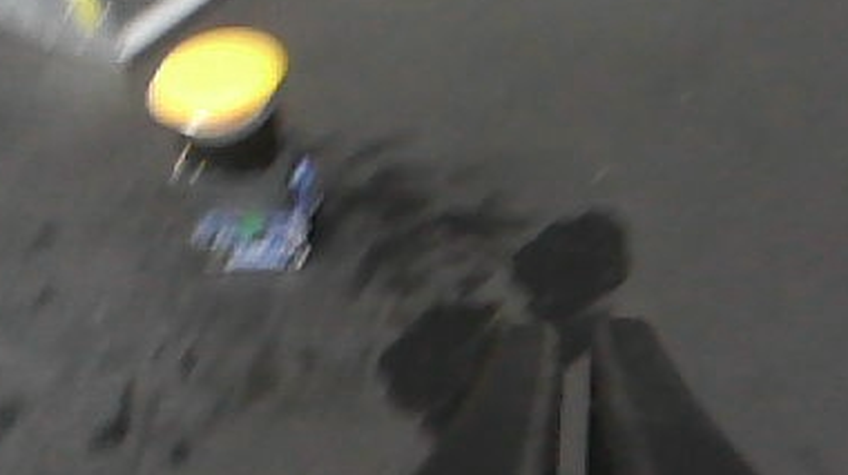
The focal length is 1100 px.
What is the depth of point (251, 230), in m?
0.37
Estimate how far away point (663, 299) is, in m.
0.37
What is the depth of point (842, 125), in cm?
43.3
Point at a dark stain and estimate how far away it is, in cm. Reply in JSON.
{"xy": [570, 264], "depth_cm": 37.9}
